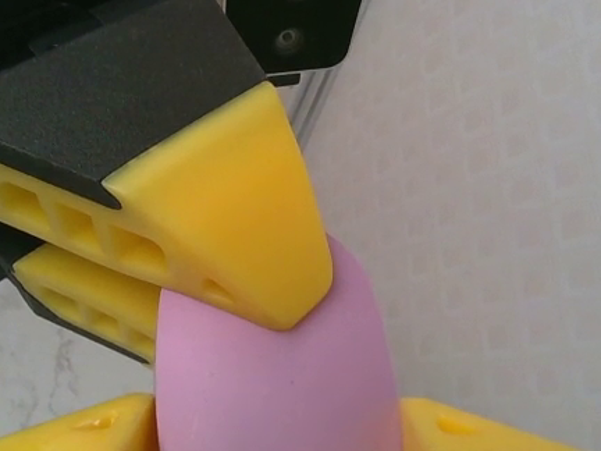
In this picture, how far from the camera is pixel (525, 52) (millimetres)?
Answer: 584 millimetres
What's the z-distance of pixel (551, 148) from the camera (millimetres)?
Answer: 557 millimetres
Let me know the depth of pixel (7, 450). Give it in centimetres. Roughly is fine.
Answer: 7 centimetres
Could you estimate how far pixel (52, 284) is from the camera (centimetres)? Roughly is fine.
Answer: 12 centimetres
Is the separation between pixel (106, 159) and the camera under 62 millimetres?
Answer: Nope
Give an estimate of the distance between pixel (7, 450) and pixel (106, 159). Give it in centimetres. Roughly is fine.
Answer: 4 centimetres
